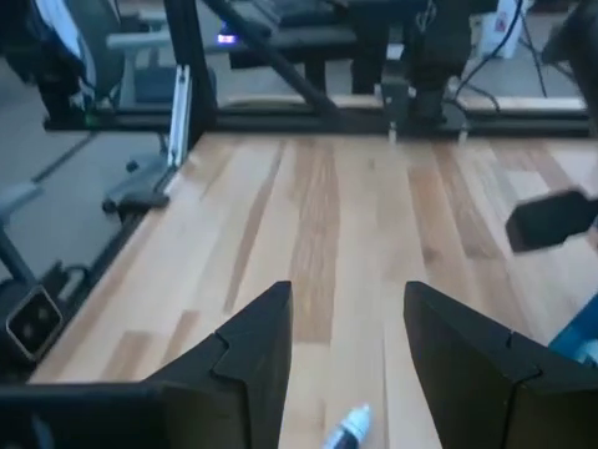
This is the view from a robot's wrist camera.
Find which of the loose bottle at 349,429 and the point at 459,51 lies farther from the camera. point at 459,51
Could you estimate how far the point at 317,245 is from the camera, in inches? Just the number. 17.0
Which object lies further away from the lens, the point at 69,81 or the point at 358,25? point at 358,25
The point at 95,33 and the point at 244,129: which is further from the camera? point at 95,33
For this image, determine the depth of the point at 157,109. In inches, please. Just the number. 28.2
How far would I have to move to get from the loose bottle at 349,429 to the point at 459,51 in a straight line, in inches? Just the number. 19.9
